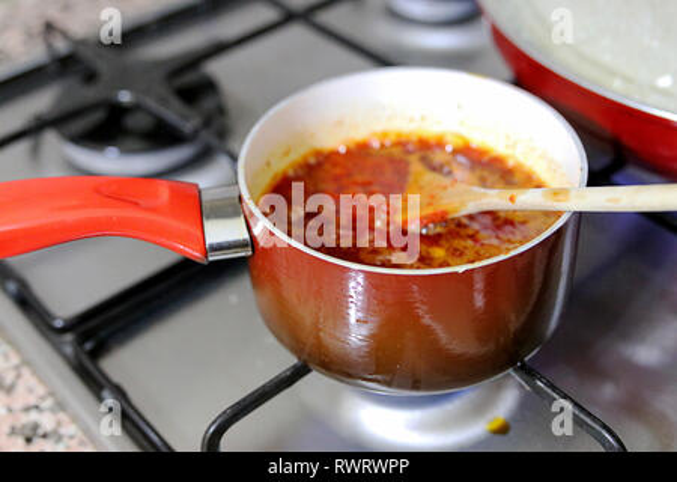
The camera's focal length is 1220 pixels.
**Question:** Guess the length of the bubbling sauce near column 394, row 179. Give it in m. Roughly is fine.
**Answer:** Approximately 0.14 m.

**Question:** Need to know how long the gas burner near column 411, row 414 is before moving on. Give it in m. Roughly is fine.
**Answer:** I'd put the gas burner near column 411, row 414 at 0.09 m.

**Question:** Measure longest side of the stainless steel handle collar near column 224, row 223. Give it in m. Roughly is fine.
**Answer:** I make the stainless steel handle collar near column 224, row 223 about 0.03 m.

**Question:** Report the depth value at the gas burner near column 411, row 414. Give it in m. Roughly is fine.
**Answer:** Its depth is about 0.55 m.

